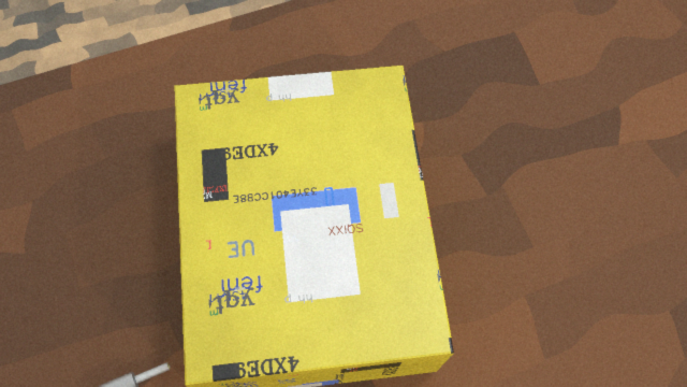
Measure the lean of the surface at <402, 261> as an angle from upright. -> 90°
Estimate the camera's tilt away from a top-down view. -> 23°
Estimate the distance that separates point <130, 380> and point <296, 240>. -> 112 millimeters
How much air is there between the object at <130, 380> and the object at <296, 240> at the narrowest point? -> 16 millimeters
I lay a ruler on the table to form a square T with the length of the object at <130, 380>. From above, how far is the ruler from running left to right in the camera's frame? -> 63°
